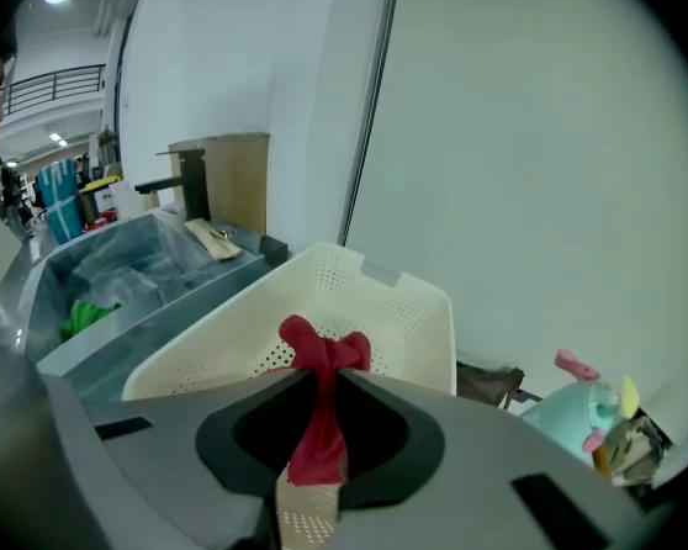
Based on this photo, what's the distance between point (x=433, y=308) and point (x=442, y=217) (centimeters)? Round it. about 25 cm
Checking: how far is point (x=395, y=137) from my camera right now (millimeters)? about 382 mm
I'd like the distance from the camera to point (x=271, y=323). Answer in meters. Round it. about 0.28 m
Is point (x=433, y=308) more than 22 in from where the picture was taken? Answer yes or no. no
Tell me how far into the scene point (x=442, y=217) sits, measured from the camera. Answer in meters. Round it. about 0.43 m
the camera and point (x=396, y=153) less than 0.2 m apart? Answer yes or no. no
